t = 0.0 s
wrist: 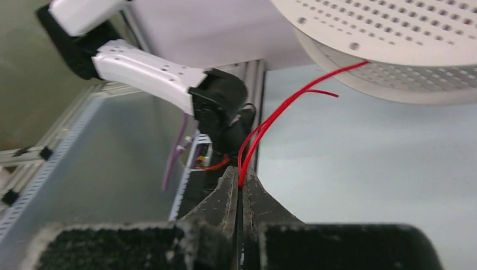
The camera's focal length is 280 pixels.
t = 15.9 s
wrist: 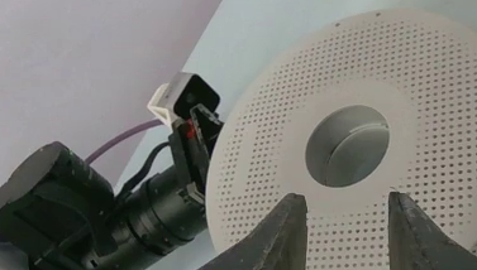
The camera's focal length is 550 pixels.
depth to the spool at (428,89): 302 mm.
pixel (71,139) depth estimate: 825 mm.
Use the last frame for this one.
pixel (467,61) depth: 295 mm.
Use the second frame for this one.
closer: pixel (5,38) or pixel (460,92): Pixel (460,92).
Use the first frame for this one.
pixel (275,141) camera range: 510 mm.
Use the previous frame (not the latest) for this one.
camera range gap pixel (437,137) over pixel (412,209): 68 mm.
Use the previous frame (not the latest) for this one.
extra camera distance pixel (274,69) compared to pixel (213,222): 677 mm.
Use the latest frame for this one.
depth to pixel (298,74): 375 mm.
